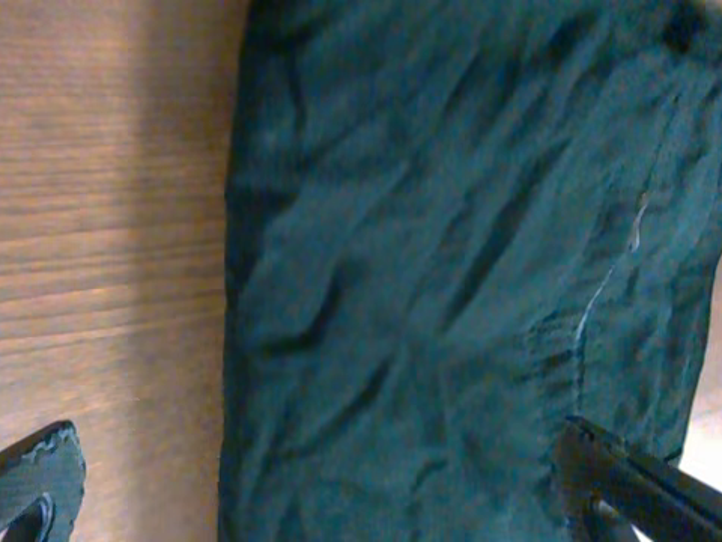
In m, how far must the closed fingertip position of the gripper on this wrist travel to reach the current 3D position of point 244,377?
0.093

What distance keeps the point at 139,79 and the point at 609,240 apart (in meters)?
0.243

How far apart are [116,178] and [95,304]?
0.139 ft

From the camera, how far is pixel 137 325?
163 millimetres

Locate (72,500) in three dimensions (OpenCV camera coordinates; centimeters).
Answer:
(-5.5, 4.4, 8.8)

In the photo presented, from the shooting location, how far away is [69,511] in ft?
0.284

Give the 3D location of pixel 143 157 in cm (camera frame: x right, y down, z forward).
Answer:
(-7.1, -3.7, 15.3)

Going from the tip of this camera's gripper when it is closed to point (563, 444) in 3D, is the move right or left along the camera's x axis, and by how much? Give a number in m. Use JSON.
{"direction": "right", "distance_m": 0.047}

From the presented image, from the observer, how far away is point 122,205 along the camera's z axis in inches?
6.02

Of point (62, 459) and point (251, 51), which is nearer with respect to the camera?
point (62, 459)

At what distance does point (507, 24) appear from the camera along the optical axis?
0.213 meters

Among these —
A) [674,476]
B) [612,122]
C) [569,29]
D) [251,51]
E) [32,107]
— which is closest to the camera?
[674,476]

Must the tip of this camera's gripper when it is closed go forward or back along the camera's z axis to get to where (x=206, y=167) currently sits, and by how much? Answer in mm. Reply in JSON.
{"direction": "forward", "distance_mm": 69}

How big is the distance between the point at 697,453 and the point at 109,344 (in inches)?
16.41

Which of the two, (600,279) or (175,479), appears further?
(600,279)

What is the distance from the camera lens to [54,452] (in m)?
0.082

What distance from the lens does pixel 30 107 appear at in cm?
13.5

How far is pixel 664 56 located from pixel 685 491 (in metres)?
0.271

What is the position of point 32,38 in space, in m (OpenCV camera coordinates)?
(-0.094, -0.067, 0.132)

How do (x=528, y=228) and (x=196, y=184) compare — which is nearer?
(x=196, y=184)

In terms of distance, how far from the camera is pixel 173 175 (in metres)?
0.159

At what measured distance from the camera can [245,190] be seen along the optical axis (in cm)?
16.8

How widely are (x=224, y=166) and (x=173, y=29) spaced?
45mm

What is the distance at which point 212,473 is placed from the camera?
188 mm

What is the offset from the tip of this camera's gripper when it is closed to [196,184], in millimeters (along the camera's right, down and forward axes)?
(-48, -64, 69)

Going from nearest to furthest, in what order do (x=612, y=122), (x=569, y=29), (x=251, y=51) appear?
(x=251, y=51), (x=569, y=29), (x=612, y=122)

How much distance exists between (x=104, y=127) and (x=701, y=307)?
360 millimetres
